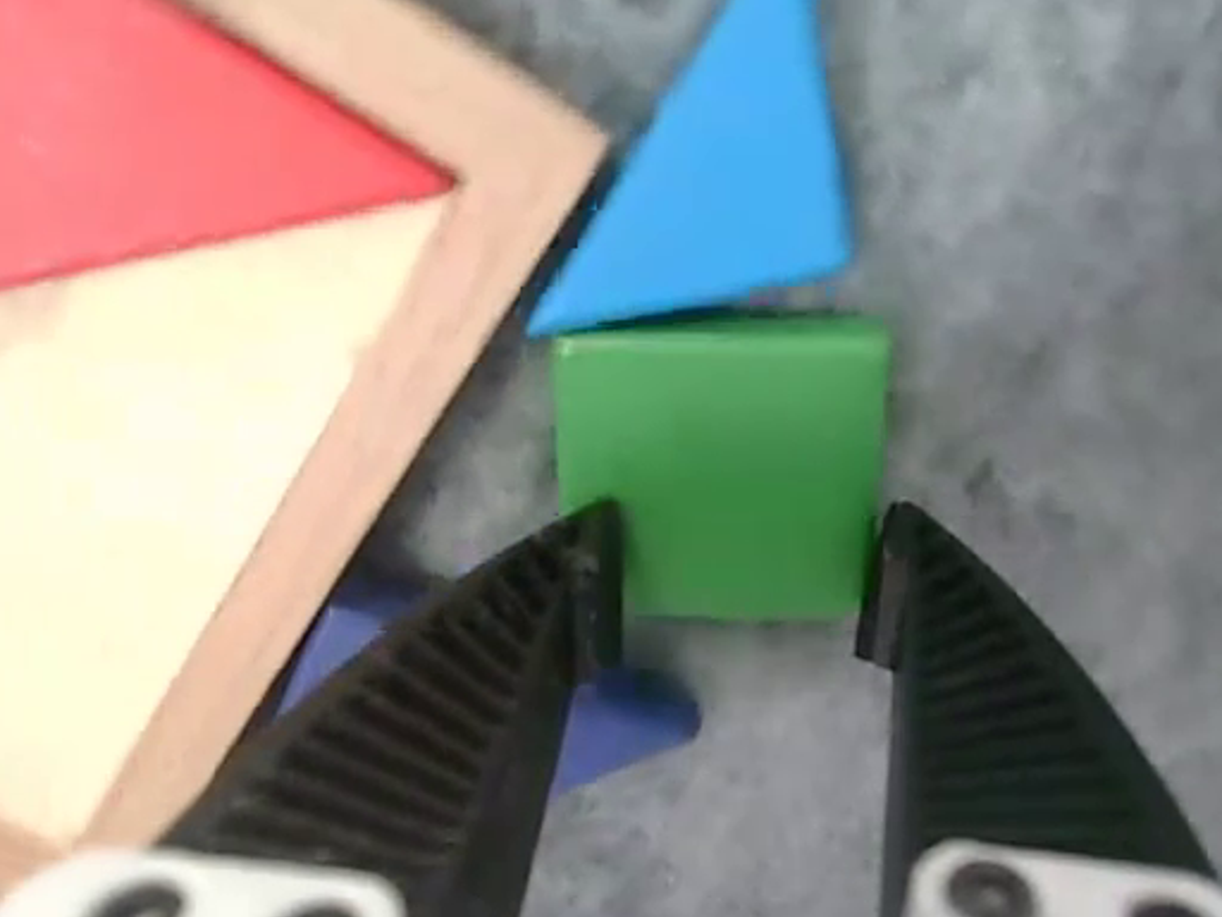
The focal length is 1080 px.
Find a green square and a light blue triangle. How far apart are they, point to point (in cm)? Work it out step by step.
Green square: pixel (733, 447), depth: about 11.9 cm
Light blue triangle: pixel (733, 185), depth: about 10.9 cm
Offset in the image plane: about 2.7 cm
Depth offset = 11.9 - 10.9 = 1.0 cm
Total distance = sqrt(offset in the image plane^2 + depth offset^2) = sqrt(2.7^2 + 1.0^2) = 2.9 cm
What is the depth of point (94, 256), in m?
0.102
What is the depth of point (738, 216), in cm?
11.1
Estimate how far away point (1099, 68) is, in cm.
11.5
